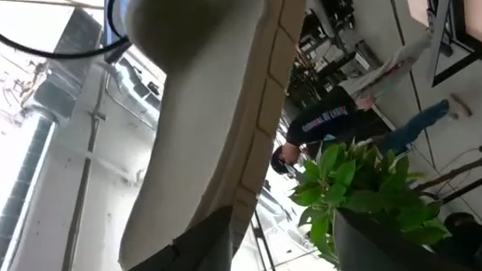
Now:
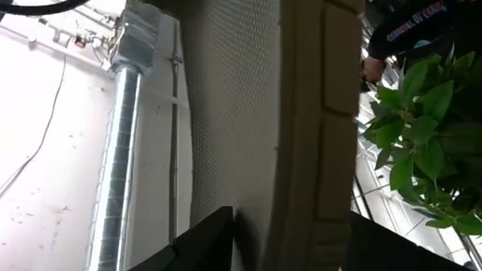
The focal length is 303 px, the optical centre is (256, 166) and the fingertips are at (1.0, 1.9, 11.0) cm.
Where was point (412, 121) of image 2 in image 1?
[327, 188]
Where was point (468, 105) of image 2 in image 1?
[363, 180]
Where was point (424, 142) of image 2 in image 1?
[336, 204]
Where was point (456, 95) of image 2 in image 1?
[357, 171]
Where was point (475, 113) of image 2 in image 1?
[368, 186]
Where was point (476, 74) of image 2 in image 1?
[369, 158]
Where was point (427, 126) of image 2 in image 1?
[338, 192]
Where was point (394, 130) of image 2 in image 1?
[315, 194]
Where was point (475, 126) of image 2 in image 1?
[371, 192]
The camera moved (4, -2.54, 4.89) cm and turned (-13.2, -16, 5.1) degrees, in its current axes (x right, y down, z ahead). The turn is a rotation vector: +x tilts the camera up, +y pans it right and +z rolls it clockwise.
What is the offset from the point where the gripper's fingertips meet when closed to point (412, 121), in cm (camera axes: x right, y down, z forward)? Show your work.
Match in image 1: (327, 188)
Lens distortion: small
Corrected for the turn = (327, 188) rotated by (13.2, 16, -5.1) degrees = (426, 104)
Shift in y = 104 - 121 = -17 px
Pixels from centre = 104 - 166 = -62 px
Depth = (focal length * move down - pixels from centre * move ahead) / shift = (303 * (-2.54) - (-62) * 4.89) / (-17) = (-769.62 - (-303.18)) / (-17) = -466.44 / (-17) = 27.4 cm
Right of the camera: about 14.2 cm
Down from the camera: about -4.2 cm
Offset = (right, down, depth) - fingertips = (14.2, -4.2, 27.4) - (1.0, 1.9, 11.0) = (13.2, -6.1, 16.4) cm
Is that point where the fingertips would close? no
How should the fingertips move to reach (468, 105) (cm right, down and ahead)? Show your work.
Match in image 1: (363, 180)
Lens distortion: small
Corrected for the turn = (363, 180) rotated by (13.2, 16, -5.1) degrees = (473, 90)
Shift in y = 90 - 105 = -15 px
Pixels from centre = 90 - 166 = -76 px
Depth = (focal length * move down - pixels from centre * move ahead) / shift = (303 * (-2.54) - (-76) * 4.89) / (-15) = (-769.62 - (-371.64)) / (-15) = -397.98 / (-15) = 26.5 cm
Right of the camera: about 18.8 cm
Down from the camera: about -5.4 cm
Offset = (right, down, depth) - fingertips = (18.8, -5.4, 26.5) - (1.0, 1.9, 11.0) = (17.8, -7.3, 15.5) cm
Is that point where the fingertips would close? no
